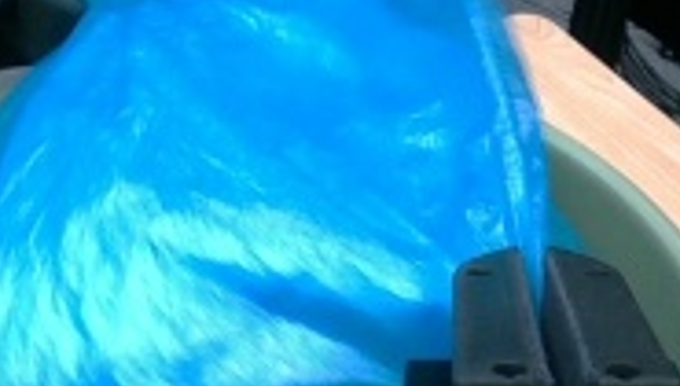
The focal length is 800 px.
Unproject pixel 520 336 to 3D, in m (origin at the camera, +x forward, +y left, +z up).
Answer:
(0.085, -0.020, -0.016)

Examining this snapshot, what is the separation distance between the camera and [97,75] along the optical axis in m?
0.169

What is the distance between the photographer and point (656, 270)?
189mm

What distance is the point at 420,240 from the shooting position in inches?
5.31

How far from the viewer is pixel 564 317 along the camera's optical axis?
9.1 centimetres

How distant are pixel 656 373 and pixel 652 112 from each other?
57.0 cm

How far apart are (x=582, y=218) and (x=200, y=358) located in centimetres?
13.0

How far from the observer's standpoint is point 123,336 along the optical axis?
11.9 centimetres

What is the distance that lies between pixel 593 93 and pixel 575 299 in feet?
1.828

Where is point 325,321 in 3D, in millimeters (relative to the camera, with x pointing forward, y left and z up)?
(122, 2, -20)

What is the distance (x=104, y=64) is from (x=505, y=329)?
0.374 feet

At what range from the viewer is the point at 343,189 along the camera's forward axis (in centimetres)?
14.8

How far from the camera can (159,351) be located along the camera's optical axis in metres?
0.116

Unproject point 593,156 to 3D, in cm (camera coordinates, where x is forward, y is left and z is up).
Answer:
(21.2, -6.9, 1.0)

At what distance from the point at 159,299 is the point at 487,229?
2.14 inches

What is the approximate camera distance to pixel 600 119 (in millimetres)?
589

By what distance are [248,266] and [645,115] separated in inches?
20.89

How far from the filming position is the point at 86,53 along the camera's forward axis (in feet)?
0.576
